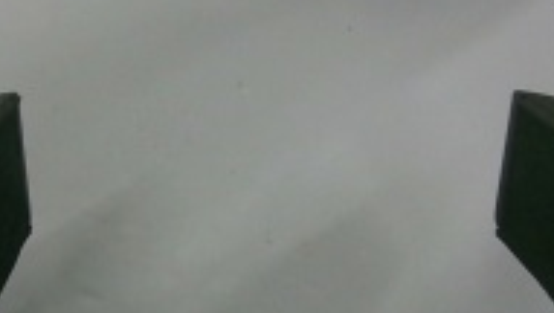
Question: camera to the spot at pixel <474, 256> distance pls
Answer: approx. 13.4cm

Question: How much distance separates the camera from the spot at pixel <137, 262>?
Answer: approx. 12.0cm

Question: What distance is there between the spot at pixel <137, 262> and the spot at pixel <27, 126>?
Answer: approx. 3.8cm

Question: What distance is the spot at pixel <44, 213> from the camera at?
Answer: approx. 12.1cm

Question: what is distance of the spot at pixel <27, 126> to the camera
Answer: approx. 12.8cm

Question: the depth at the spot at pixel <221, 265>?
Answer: approx. 12.3cm

